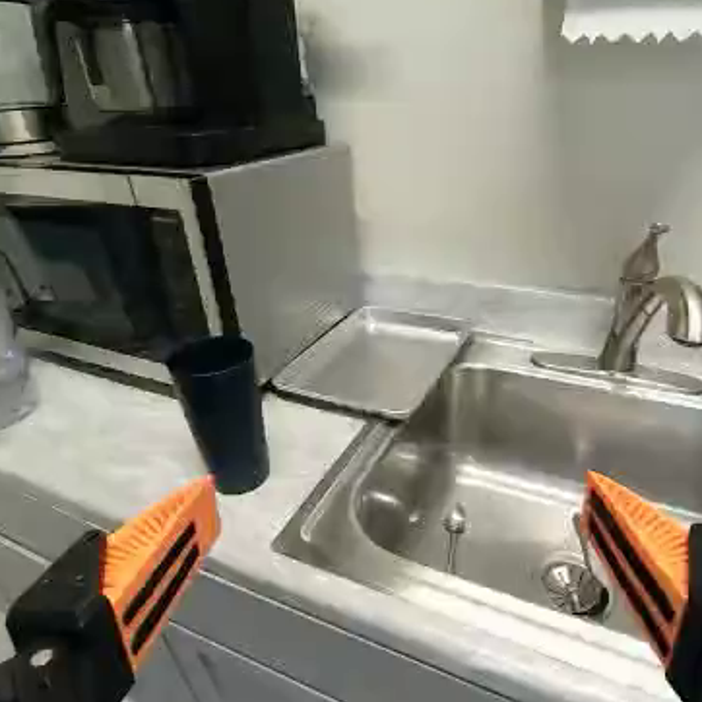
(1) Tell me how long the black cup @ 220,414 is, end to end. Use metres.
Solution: 0.185 m
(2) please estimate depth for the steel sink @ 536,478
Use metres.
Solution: 0.805 m
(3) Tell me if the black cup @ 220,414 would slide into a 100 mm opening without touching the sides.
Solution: Yes
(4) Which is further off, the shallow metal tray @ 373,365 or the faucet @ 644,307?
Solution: The shallow metal tray
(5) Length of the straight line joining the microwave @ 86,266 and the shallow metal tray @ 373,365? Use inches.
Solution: 17.1 in
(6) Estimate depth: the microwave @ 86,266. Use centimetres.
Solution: 62.8 cm
